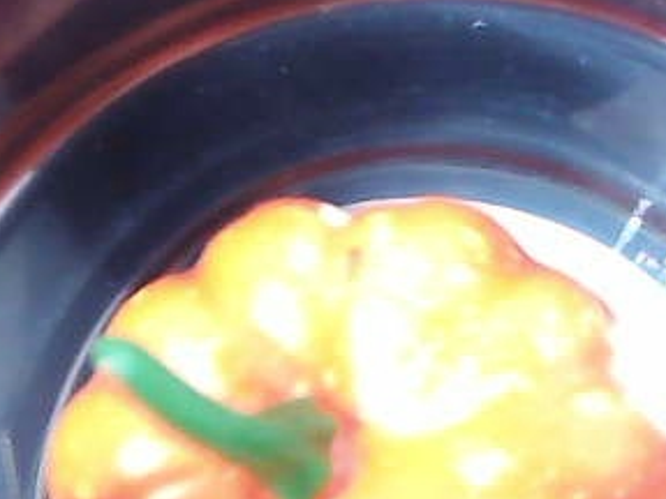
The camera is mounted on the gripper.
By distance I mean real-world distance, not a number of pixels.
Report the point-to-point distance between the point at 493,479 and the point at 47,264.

Approximately 0.099 meters

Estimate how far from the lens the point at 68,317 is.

Approximately 0.184 meters

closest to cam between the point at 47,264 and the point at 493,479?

The point at 493,479

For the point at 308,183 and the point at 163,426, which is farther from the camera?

The point at 308,183

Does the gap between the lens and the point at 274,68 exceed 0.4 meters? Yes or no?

No

